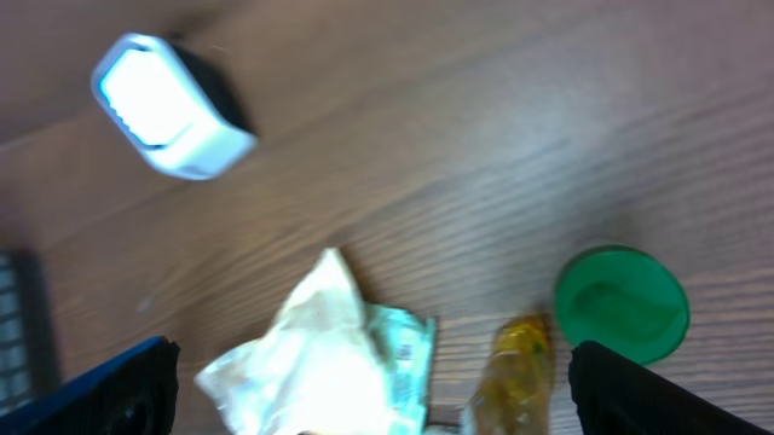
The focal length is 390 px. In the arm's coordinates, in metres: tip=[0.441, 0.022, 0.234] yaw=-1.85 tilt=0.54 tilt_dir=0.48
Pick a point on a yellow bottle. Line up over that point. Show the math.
Yellow bottle: at (506, 410)
Where the gripper would land: (498, 247)
Offset right in the picture: about 0.018 m
Offset up in the picture: about -0.079 m
Picture right, in the arm's axes = (cos(yaw), sin(yaw)) = (cos(-1.85), sin(-1.85)) = (-0.276, -0.961)
Picture up, in the arm's axes = (-sin(yaw), cos(yaw)) = (0.961, -0.276)
Move = offset right * picture right + offset up * picture up = 0.018 * (-0.276, -0.961) + (-0.079) * (0.961, -0.276) = (-0.081, 0.005) m
Goal = tip + move = (0.441, 0.022) + (-0.081, 0.005) = (0.360, 0.027) m
Distance to move = sqrt((-0.081)^2 + 0.005^2) = 0.081 m
Lined up already (within 0.02 m)? 0.081 >= 0.02, so no
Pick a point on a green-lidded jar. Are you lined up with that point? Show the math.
Green-lidded jar: at (622, 300)
Where the gripper would land: (498, 247)
Offset right in the picture: about 0.075 m
Offset up in the picture: about -0.016 m
Picture right, in the arm's axes = (cos(yaw), sin(yaw)) = (cos(-1.85), sin(-1.85)) = (-0.276, -0.961)
Picture up, in the arm's axes = (-sin(yaw), cos(yaw)) = (0.961, -0.276)
Move = offset right * picture right + offset up * picture up = 0.075 * (-0.276, -0.961) + (-0.016) * (0.961, -0.276) = (-0.036, -0.068) m
Goal = tip + move = (0.441, 0.022) + (-0.036, -0.068) = (0.405, -0.046) m
Distance to move = sqrt((-0.036)^2 + (-0.068)^2) = 0.077 m
Lined up (within 0.02 m)? 0.077 >= 0.02, so no
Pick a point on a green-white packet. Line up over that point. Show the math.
Green-white packet: at (402, 334)
Where the gripper would land: (498, 247)
Offset right in the picture: about -0.076 m
Offset up in the picture: about -0.077 m
Picture right, in the arm's axes = (cos(yaw), sin(yaw)) = (cos(-1.85), sin(-1.85)) = (-0.276, -0.961)
Picture up, in the arm's axes = (-sin(yaw), cos(yaw)) = (0.961, -0.276)
Move = offset right * picture right + offset up * picture up = -0.076 * (-0.276, -0.961) + (-0.077) * (0.961, -0.276) = (-0.053, 0.094) m
Goal = tip + move = (0.441, 0.022) + (-0.053, 0.094) = (0.388, 0.116) m
Distance to move = sqrt((-0.053)^2 + 0.094^2) = 0.108 m
Lined up already (within 0.02 m)? 0.108 >= 0.02, so no
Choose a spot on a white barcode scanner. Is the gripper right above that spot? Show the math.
White barcode scanner: at (162, 94)
Where the gripper would land: (498, 247)
Offset right in the picture: about -0.297 m
Offset up in the picture: about 0.132 m
Picture right, in the arm's axes = (cos(yaw), sin(yaw)) = (cos(-1.85), sin(-1.85)) = (-0.276, -0.961)
Picture up, in the arm's axes = (-sin(yaw), cos(yaw)) = (0.961, -0.276)
Move = offset right * picture right + offset up * picture up = -0.297 * (-0.276, -0.961) + 0.132 * (0.961, -0.276) = (0.209, 0.249) m
Goal = tip + move = (0.441, 0.022) + (0.209, 0.249) = (0.650, 0.271) m
Distance to move = sqrt(0.209^2 + 0.249^2) = 0.325 m
Lined up (within 0.02 m)? 0.325 >= 0.02, so no
